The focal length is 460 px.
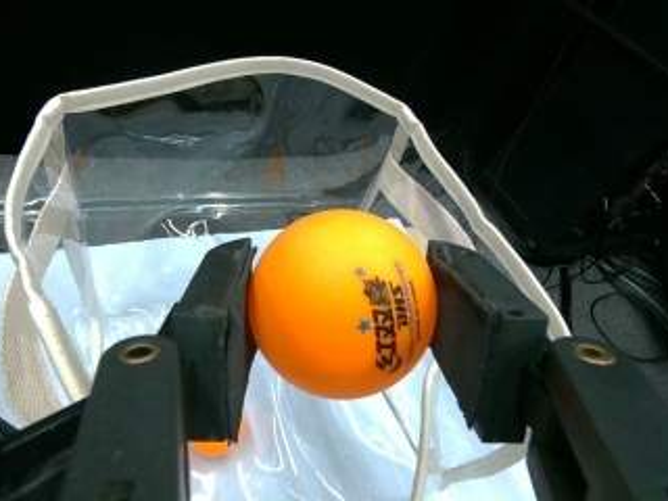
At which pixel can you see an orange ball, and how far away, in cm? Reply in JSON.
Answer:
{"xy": [343, 303], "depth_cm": 8.2}

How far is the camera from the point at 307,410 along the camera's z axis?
0.363m

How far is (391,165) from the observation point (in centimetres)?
31.2

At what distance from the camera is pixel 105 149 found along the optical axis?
0.856 feet

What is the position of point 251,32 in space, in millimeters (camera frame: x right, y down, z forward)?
(-212, -560, 1147)

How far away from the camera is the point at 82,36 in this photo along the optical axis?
1.009m

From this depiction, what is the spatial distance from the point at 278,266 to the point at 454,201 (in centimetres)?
20.3

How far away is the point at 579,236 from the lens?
158.4 cm

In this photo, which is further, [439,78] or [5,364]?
[439,78]

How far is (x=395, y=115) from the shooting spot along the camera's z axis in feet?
0.950

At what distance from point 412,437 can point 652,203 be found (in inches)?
65.10

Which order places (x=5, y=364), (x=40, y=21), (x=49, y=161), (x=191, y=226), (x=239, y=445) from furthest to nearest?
(x=40, y=21) > (x=191, y=226) > (x=239, y=445) > (x=49, y=161) > (x=5, y=364)

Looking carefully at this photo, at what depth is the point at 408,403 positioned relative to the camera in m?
0.397

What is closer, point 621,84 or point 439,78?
point 621,84

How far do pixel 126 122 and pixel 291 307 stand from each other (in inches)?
8.87

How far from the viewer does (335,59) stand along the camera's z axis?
1297 millimetres

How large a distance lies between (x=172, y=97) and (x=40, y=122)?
0.304 ft

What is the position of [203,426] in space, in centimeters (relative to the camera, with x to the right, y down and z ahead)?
(-2.2, 2.9, 7.3)
